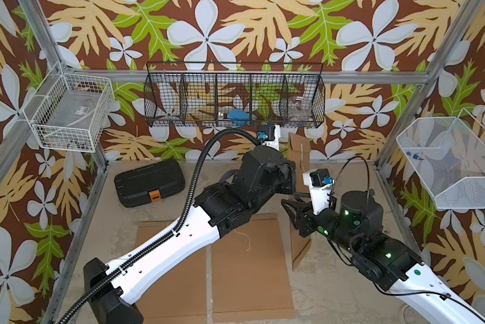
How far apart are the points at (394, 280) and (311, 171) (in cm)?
24.5
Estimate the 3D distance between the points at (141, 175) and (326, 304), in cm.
77.4
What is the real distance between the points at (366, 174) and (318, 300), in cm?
52.5
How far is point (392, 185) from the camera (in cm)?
120.8
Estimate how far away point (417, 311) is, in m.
0.489
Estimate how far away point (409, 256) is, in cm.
50.7
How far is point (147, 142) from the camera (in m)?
1.201
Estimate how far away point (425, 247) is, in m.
1.000
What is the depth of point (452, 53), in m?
0.881
